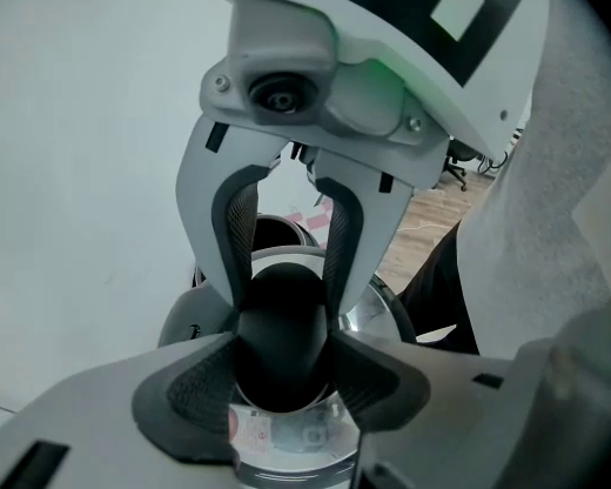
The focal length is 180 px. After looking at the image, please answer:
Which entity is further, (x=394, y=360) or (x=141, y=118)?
(x=141, y=118)

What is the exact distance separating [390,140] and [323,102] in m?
0.035

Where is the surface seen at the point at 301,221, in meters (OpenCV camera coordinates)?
(-0.014, -0.085, 0.653)

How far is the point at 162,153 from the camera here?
0.430 m

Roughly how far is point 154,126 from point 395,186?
0.681 meters

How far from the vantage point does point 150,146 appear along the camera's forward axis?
387mm

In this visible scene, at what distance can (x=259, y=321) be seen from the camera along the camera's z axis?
3.39 inches

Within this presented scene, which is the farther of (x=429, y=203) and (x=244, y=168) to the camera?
(x=429, y=203)

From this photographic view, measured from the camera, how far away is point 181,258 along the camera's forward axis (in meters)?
0.586

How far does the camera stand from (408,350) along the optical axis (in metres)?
0.052

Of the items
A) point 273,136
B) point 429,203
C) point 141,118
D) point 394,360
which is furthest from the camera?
point 429,203

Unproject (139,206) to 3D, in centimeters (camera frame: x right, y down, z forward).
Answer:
(-51.0, -12.3, 40.2)

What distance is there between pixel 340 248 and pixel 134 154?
0.632m

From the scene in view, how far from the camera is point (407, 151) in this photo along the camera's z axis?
3.03 inches

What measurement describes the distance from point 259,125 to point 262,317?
9.5cm

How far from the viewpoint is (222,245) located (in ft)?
0.329

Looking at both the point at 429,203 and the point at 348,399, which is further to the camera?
the point at 429,203

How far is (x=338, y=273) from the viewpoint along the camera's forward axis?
0.115 meters

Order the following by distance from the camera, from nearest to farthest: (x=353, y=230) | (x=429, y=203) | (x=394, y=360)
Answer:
(x=394, y=360) → (x=353, y=230) → (x=429, y=203)

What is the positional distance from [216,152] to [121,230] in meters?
0.572

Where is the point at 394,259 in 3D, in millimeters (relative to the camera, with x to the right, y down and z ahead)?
(715, 116, 1376)

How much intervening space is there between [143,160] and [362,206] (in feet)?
2.095

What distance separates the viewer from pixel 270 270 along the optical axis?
0.108 meters
